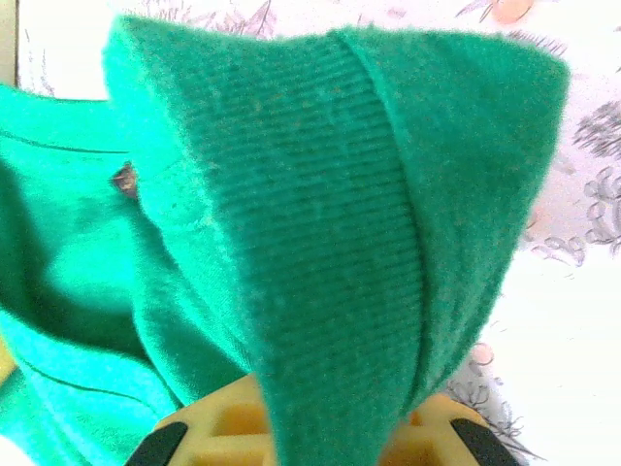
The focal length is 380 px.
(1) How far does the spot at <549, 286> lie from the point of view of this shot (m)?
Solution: about 0.135 m
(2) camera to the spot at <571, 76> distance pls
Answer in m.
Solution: about 0.127 m
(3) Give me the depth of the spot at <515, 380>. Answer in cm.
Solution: about 14.3 cm
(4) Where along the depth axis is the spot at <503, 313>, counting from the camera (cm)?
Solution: about 14.3 cm
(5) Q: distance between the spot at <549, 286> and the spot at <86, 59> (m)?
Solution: about 0.297 m
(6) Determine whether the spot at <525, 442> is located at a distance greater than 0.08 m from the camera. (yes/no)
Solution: yes
